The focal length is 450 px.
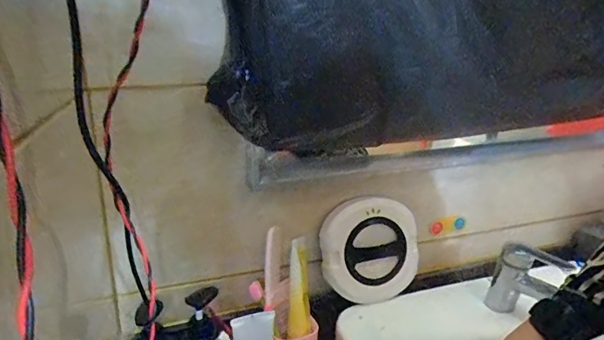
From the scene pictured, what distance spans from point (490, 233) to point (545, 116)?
241mm

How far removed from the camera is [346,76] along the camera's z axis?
66.9cm

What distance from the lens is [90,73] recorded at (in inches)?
23.41

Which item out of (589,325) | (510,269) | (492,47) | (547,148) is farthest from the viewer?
(547,148)

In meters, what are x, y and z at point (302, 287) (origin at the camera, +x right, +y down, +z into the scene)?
(0.001, 0.177, 0.684)

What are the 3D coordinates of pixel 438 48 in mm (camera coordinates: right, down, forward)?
(223, -198, 739)

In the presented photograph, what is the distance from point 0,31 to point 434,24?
59.0cm

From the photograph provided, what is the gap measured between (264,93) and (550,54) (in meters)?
0.527

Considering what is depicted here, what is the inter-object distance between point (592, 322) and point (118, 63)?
23.60 inches

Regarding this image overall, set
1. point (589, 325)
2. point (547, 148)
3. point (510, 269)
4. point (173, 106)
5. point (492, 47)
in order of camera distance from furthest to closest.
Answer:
1. point (547, 148)
2. point (492, 47)
3. point (510, 269)
4. point (173, 106)
5. point (589, 325)

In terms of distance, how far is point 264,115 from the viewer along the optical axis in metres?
0.624

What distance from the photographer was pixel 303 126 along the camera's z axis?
2.157ft

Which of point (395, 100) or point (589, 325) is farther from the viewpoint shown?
point (395, 100)

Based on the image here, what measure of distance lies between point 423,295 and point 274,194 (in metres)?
0.317

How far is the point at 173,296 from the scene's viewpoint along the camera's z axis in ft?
2.239

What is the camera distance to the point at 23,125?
565 millimetres

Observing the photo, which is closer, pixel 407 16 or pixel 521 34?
pixel 407 16

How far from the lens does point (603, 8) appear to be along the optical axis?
0.787m

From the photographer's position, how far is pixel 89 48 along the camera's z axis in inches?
21.20

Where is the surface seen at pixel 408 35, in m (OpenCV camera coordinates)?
(0.169, -0.213, 0.718)

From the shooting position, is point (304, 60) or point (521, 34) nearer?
point (304, 60)

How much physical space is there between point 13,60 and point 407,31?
0.536 m

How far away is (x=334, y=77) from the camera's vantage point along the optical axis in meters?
0.660
